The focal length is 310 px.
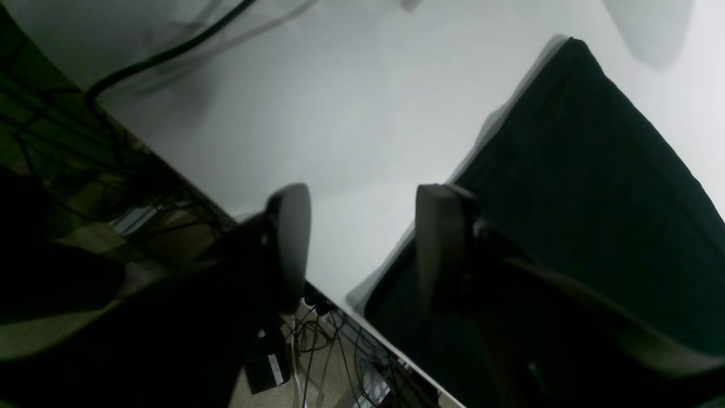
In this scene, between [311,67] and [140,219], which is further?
[140,219]

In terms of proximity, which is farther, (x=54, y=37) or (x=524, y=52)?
(x=524, y=52)

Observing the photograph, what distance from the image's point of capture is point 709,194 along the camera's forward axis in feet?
1.039

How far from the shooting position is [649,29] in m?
0.337

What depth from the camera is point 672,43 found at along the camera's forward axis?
1.117 ft

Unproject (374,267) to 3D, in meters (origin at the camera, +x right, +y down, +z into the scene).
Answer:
(0.004, 0.046, 0.237)

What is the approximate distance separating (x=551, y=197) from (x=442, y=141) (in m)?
0.111

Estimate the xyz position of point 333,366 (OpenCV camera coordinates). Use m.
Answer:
(-0.105, 0.473, 0.910)

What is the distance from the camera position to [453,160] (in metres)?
0.265

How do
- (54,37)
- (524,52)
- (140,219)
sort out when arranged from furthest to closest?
(140,219) → (524,52) → (54,37)

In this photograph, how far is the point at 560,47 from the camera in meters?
0.307

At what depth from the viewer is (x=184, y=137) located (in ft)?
0.733

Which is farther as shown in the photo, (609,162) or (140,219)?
(140,219)

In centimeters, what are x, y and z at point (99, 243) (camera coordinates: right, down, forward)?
(-69.8, 9.5, 78.8)

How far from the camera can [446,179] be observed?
0.854 ft

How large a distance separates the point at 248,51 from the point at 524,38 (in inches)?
10.12

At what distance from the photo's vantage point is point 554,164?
0.939ft

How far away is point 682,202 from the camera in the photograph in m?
0.309

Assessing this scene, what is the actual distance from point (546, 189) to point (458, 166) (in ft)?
0.285

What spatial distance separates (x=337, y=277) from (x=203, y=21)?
22.5 cm

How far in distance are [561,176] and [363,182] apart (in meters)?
0.188

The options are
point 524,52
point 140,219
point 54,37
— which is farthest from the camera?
point 140,219

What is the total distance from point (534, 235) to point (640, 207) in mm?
132
